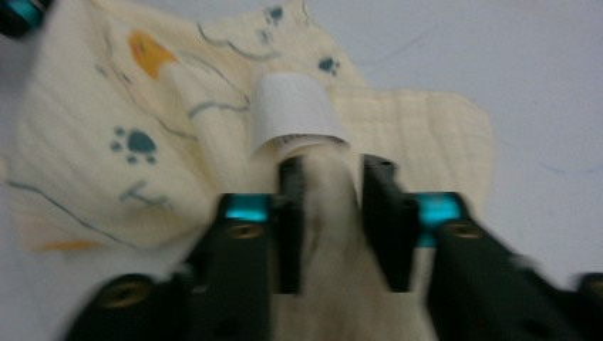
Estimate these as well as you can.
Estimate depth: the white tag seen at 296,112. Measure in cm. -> about 14.5 centimeters
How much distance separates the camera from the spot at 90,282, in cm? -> about 13.1 centimeters
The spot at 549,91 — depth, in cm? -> about 19.9 centimeters
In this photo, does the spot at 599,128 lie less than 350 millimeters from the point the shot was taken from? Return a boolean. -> true
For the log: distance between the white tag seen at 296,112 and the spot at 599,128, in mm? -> about 185 millimeters
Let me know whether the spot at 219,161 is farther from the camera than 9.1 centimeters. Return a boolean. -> true
